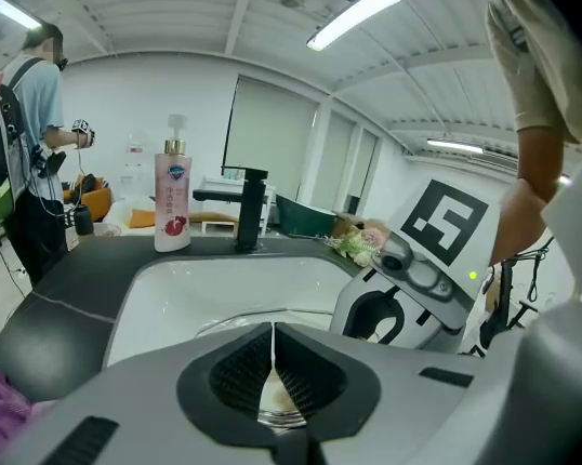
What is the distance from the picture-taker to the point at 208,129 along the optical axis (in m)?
2.15

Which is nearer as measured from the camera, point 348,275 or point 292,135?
point 348,275

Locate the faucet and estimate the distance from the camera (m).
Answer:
(248, 207), 0.341 m

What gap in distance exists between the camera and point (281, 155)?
295.6cm

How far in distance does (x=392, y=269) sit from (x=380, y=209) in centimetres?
509.2

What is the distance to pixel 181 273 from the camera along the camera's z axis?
0.888 feet

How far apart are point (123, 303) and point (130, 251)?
14.3 cm

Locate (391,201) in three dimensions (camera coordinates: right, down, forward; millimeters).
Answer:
(3047, -953, 4637)

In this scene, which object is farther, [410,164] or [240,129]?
[410,164]

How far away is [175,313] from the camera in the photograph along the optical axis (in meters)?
0.23

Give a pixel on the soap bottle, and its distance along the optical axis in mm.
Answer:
[171, 196], 246 mm

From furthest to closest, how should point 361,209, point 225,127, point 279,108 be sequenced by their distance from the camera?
1. point 361,209
2. point 279,108
3. point 225,127

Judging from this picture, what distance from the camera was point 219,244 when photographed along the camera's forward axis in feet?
1.15

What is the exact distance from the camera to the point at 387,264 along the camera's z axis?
5.31 inches

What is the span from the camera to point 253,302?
14.29 inches

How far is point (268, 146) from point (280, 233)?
160.7cm

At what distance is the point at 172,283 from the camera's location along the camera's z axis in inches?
9.94

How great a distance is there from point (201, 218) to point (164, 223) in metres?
0.60

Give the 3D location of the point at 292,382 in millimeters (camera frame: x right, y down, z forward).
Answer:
(3, 92, 78)
